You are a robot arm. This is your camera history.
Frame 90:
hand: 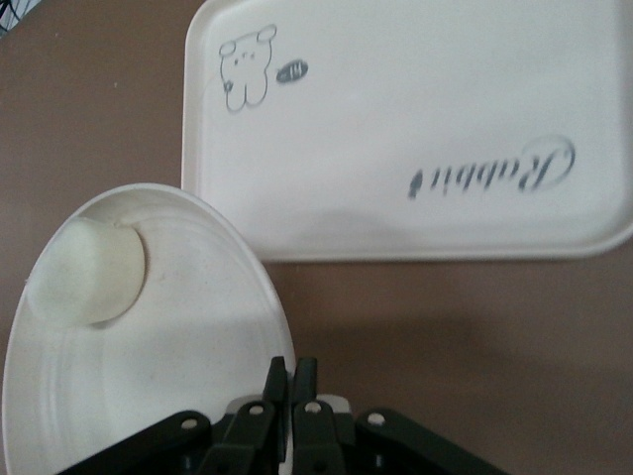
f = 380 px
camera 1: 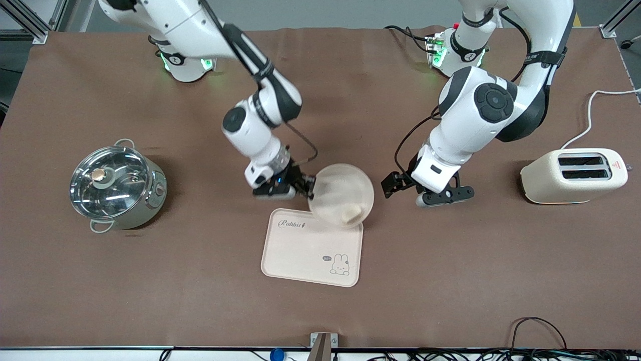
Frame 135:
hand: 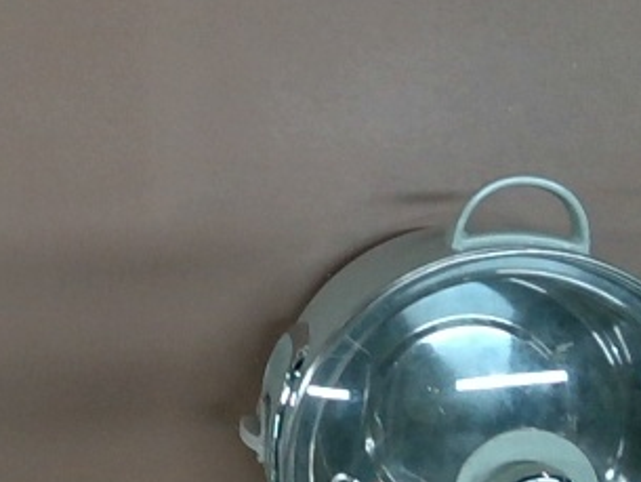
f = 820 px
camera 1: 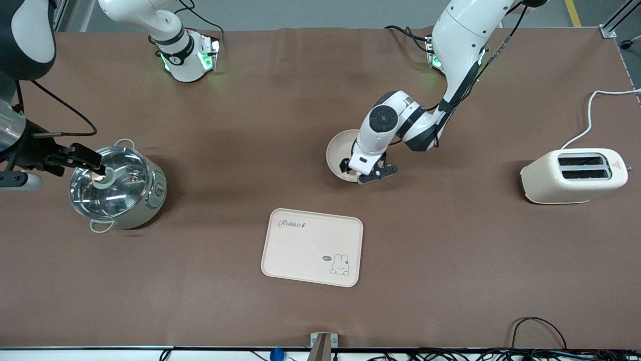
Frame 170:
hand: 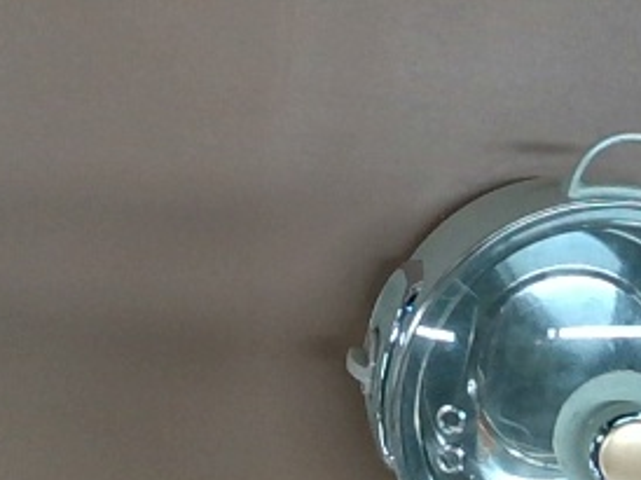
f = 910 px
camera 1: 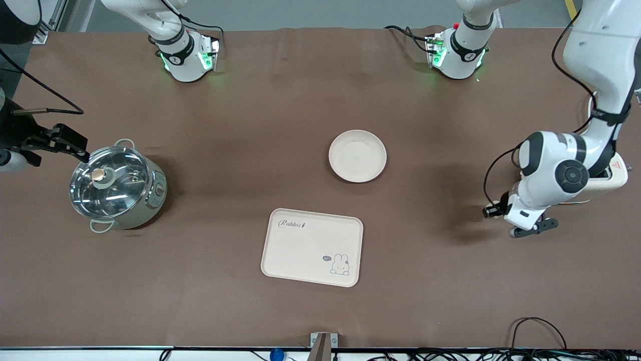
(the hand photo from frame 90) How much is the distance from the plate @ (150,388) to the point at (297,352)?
3.7 in.
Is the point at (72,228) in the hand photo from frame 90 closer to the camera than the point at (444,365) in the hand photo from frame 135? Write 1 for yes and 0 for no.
1
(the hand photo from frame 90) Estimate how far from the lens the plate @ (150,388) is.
8.4 in.
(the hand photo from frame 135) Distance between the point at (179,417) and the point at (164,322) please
2.6 in.
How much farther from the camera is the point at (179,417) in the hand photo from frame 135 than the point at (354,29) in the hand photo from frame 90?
11.5 in.
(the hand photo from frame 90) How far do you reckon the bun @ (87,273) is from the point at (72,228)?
1.1 in.
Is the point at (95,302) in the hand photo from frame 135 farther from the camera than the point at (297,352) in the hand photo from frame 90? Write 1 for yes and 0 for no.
1
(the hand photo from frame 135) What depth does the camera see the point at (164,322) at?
21.5 in.
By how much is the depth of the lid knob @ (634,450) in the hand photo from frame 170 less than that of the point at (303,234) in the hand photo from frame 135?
4.5 in.
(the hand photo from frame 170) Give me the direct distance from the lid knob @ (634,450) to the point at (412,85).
10.9 in.
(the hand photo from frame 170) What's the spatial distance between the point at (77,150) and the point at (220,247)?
4.5 in.
